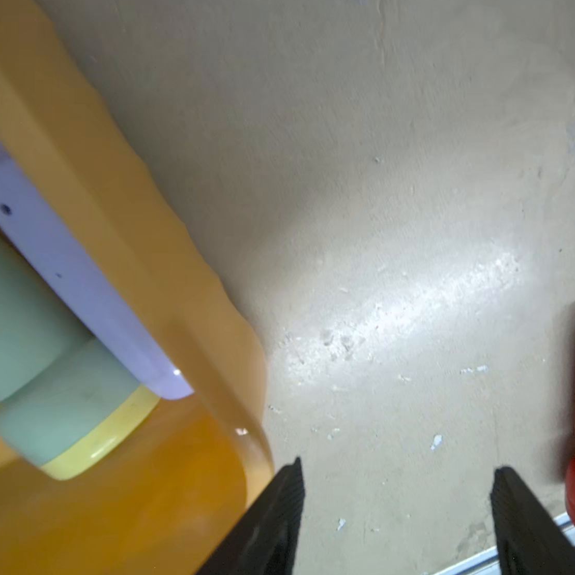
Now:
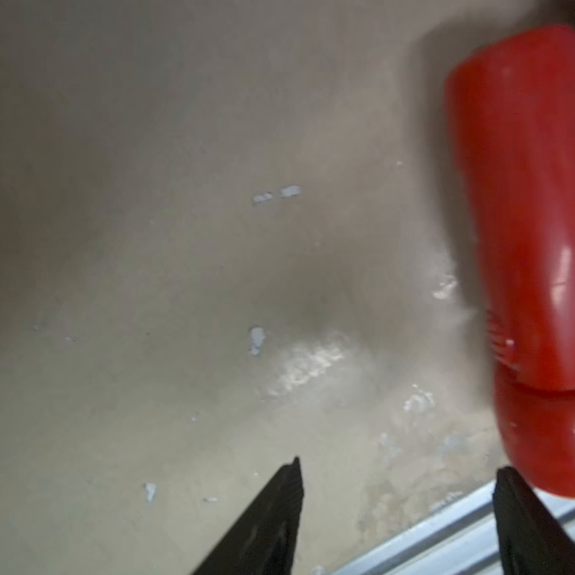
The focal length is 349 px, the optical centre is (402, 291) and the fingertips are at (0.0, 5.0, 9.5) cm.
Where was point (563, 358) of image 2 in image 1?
out of view
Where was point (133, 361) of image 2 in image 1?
[362, 450]
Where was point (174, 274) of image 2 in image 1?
[404, 405]
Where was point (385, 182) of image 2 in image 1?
[533, 367]
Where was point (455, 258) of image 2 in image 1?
[559, 406]
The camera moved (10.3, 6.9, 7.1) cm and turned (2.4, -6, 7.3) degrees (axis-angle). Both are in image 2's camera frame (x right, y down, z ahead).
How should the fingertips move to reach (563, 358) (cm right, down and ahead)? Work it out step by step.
Match in image 1: out of view, so can't triangulate
Depth ~ 10.4 cm
Right of the camera = (x - centre x) * depth / focal length = (563 - 402) * 10.4 / 349 = 4.8 cm
Down from the camera = (y - centre y) * depth / focal length = (358 - 291) * 10.4 / 349 = 2.0 cm
Offset = (right, down, depth) - fingertips = (4.8, 2.0, 10.4) - (0.0, 5.0, 9.5) = (4.8, -3.0, 0.9) cm
Between the fingers? no
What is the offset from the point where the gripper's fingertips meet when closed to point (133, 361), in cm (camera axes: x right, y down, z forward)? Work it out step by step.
Match in image 1: (362, 450)
Lens distortion: small
Corrected for the turn = (362, 450) rotated by (-2.4, 6, -7.3) degrees = (420, 469)
Shift in x = 420 - 133 = 287 px
Pixels from centre = 420 - 402 = 18 px
Depth = (focal length * move right - pixels from centre * move ahead) / shift = (349 * 10.3 - 18 * 7.1) / 287 = (3594.7 - 127.8) / 287 = 3466.9 / 287 = 12.1 cm
Right of the camera = (x - centre x) * depth / focal length = (133 - 402) * 12.1 / 349 = -9.3 cm
Down from the camera = (y - centre y) * depth / focal length = (361 - 291) * 12.1 / 349 = 2.4 cm
Offset = (right, down, depth) - fingertips = (-9.3, 2.4, 12.1) - (0.0, 5.0, 9.5) = (-9.3, -2.6, 2.6) cm
Between the fingers? no
